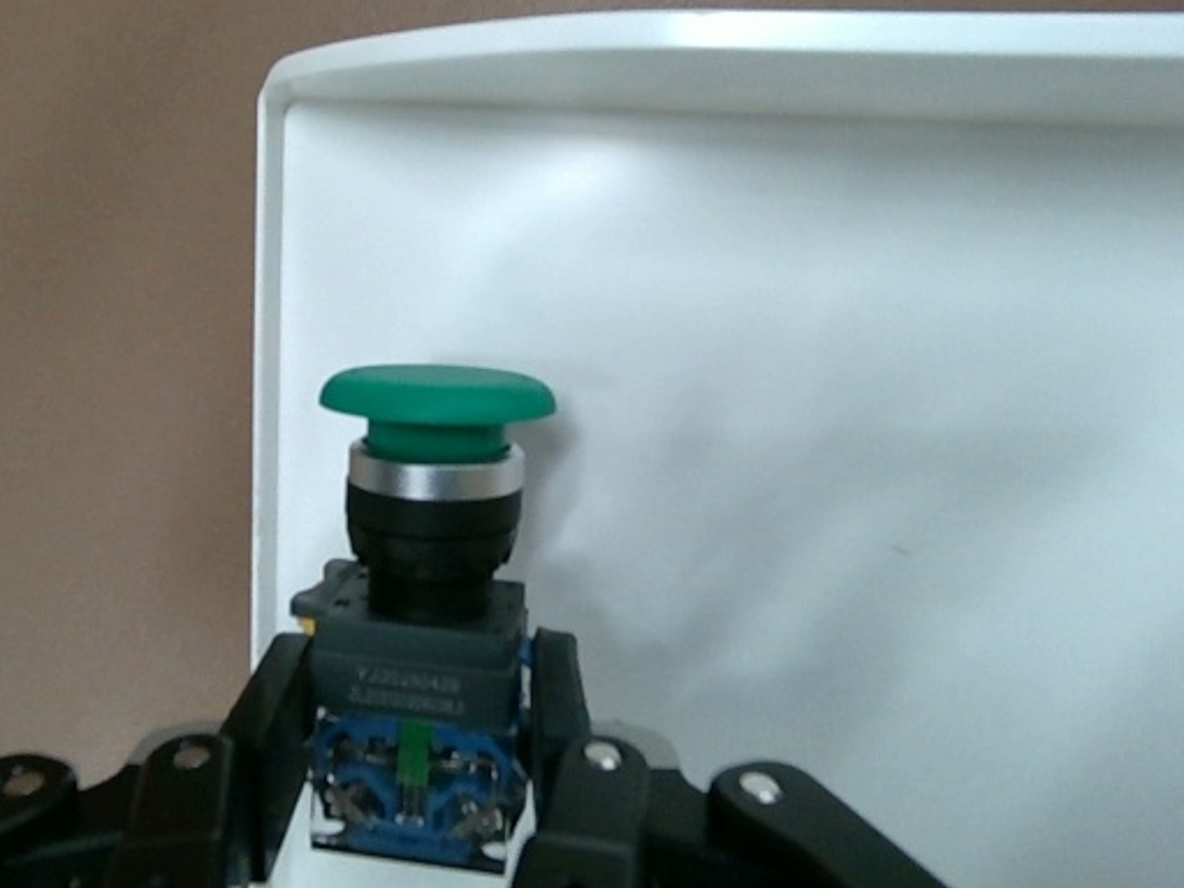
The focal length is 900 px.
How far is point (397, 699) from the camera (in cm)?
14.2
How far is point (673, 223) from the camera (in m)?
0.199
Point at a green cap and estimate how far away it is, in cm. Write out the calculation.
Position in the image: (429, 413)
Edges: (348, 413), (550, 413)
Size in pixels = 550 - 348 = 202 px
True size ≈ 3.5 cm
Depth = focal length × true size / size in pixels = 900 × 3.5 / 202 = 15.6 cm
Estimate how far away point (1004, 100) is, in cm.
16.3
